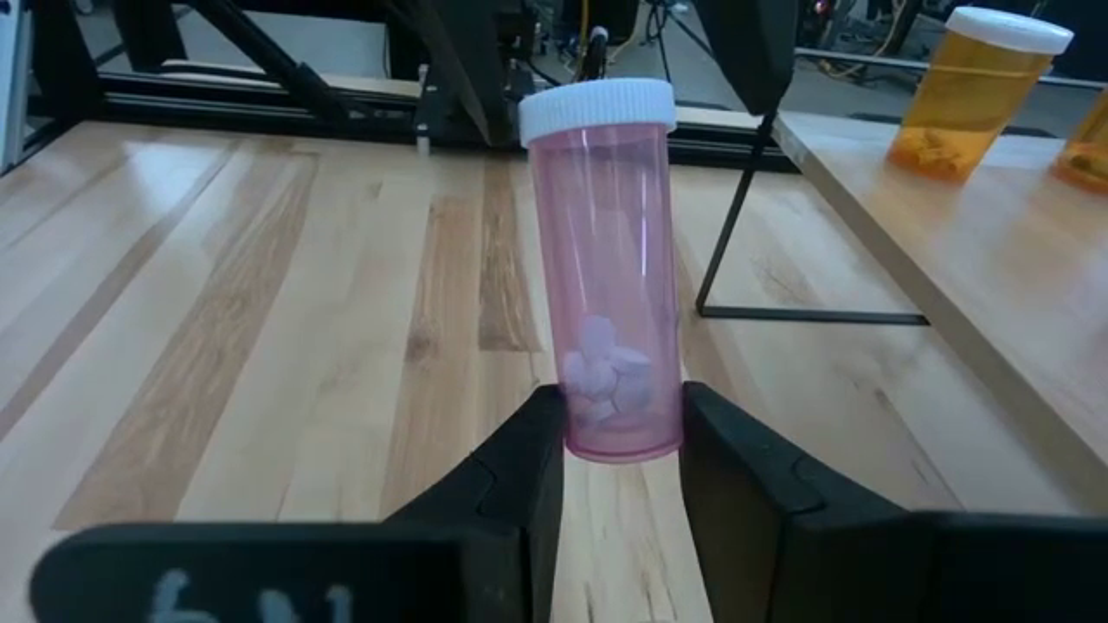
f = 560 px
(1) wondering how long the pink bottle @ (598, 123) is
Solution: Approximately 6.3 centimetres.
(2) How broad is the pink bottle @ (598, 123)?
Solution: Approximately 2.2 centimetres.
